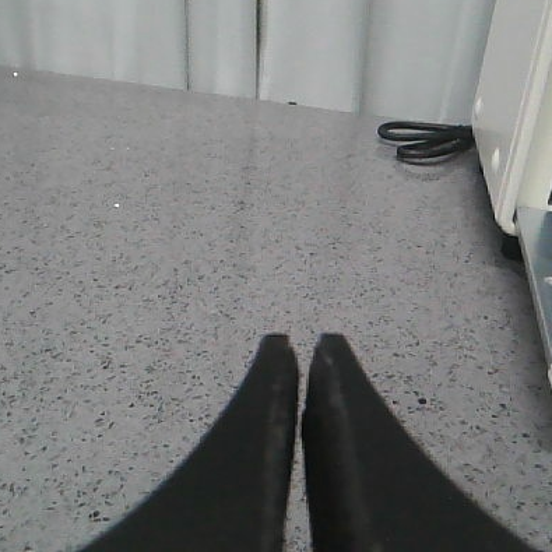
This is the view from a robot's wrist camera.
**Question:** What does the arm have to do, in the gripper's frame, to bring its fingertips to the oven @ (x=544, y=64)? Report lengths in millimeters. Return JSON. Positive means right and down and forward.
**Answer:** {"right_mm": 130, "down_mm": -5, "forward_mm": 267}

